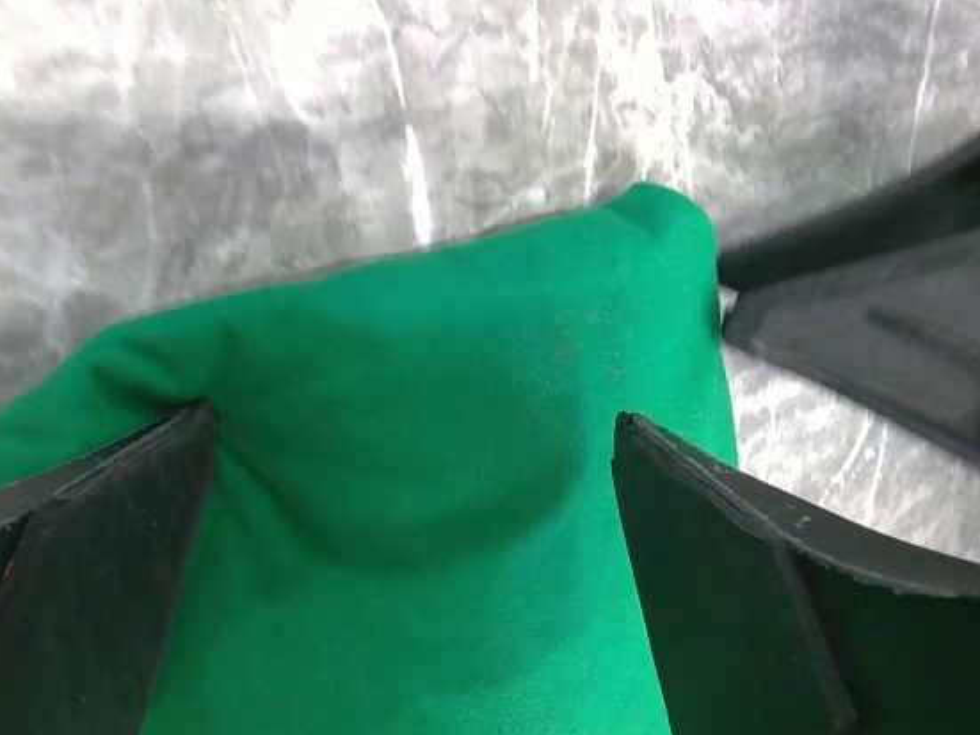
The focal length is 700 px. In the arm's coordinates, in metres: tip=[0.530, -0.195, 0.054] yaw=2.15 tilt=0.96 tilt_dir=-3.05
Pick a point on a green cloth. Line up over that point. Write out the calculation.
Green cloth: at (411, 588)
Going straight down, the gripper lands at: (384, 417)
Offset right in the image: about 0.009 m
Offset up in the image: about -0.043 m
Image right, in the arm's axes = (cos(yaw), sin(yaw)) = (cos(2.15), sin(2.15)) = (-0.547, 0.837)
Image up, in the arm's axes = (-sin(yaw), cos(yaw)) = (-0.837, -0.547)
Move = offset right * image right + offset up * image up = 0.009 * (-0.547, 0.837) + (-0.043) * (-0.837, -0.547) = (0.031, 0.031) m
New position = tip + move = (0.530, -0.195) + (0.031, 0.031) = (0.561, -0.164) m
Distance to move = sqrt(0.031^2 + 0.031^2) = 0.044 m
Lined up to begin with (within 0.02 m)? 0.044 >= 0.02, so no
